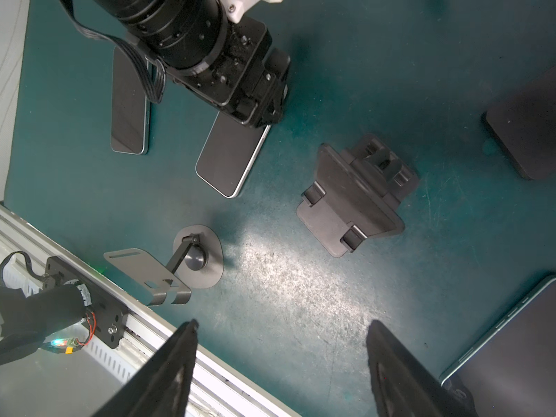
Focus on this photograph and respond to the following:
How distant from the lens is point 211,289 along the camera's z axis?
1.069 ft

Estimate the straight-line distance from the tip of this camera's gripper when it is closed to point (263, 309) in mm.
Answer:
217

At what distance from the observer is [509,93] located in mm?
201

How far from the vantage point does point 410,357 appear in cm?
7.5

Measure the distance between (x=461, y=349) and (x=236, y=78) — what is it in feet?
1.012

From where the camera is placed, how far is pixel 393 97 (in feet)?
0.764

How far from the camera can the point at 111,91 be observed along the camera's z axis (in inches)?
14.48

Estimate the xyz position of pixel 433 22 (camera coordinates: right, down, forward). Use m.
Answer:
(0.148, -0.167, 0.217)

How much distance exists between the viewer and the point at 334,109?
0.254 m

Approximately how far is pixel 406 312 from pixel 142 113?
1.353ft

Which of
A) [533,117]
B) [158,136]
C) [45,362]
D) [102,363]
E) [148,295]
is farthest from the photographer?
[45,362]

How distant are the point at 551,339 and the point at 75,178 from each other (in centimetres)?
63.8

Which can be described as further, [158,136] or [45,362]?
[45,362]

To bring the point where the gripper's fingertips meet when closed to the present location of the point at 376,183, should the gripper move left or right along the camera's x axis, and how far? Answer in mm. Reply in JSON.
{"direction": "right", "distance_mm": 60}

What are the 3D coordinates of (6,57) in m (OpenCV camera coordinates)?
(-0.526, -0.273, 0.453)

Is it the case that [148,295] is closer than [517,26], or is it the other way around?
[517,26]

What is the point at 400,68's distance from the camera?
22.9 cm

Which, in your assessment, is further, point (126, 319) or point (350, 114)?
point (126, 319)

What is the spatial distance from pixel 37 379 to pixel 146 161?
0.487 meters

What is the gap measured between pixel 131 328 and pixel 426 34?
0.532 m

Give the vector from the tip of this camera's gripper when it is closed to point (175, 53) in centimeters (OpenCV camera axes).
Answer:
(-7.1, -14.7, 6.2)

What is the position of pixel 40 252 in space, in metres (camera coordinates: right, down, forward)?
(-0.452, 0.077, 0.456)

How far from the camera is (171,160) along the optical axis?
0.336 metres

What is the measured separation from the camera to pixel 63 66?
15.86 inches

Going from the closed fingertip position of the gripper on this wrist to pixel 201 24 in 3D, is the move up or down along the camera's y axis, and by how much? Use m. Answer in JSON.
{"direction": "up", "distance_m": 0.161}

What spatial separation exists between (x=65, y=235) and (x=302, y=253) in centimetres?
44.0

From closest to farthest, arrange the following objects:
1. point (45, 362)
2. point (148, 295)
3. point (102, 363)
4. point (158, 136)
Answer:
point (158, 136) → point (148, 295) → point (102, 363) → point (45, 362)
